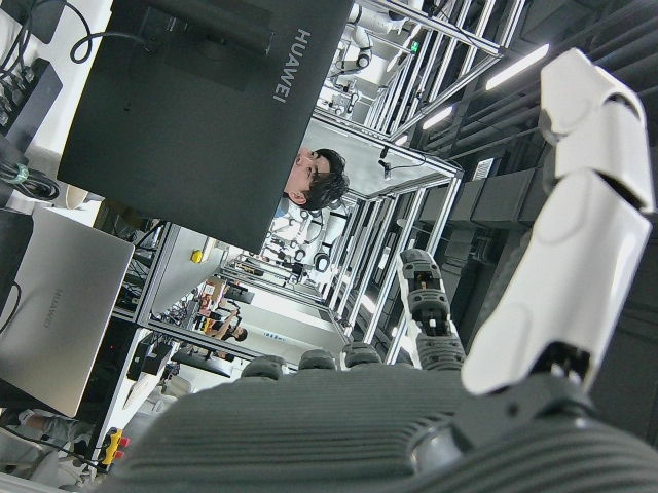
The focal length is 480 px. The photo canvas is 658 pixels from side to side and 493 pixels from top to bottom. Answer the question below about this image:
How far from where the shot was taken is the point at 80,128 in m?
0.681

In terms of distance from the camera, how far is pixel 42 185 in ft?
2.253

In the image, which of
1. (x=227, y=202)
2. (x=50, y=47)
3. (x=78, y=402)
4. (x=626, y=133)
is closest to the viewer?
(x=626, y=133)

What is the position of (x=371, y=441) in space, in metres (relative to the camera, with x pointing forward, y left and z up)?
(0.075, -0.006, -0.030)

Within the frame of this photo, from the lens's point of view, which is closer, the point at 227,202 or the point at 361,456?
the point at 361,456

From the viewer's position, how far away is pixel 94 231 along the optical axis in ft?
2.676

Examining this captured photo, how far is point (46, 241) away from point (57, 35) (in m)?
0.338

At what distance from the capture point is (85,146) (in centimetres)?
68.2

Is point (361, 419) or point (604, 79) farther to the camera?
point (604, 79)

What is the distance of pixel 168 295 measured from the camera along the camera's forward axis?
2427mm

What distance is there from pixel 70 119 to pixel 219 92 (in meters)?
0.349

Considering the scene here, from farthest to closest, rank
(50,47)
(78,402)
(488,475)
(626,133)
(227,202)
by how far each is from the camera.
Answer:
1. (78,402)
2. (50,47)
3. (227,202)
4. (626,133)
5. (488,475)

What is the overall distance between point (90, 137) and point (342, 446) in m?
0.723

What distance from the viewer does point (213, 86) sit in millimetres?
669

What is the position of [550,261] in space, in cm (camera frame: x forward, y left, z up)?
(8.0, -3.7, -0.2)

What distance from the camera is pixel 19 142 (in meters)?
0.715

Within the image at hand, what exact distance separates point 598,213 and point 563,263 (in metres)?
0.011

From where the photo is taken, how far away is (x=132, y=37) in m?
0.640

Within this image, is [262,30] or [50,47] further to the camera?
[50,47]

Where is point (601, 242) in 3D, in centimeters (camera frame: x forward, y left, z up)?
(7.8, -4.5, 0.1)

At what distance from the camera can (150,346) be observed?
227.4cm
